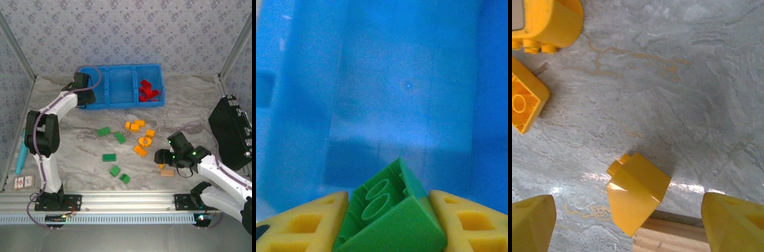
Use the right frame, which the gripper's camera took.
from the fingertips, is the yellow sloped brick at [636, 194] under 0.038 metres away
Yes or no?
Yes
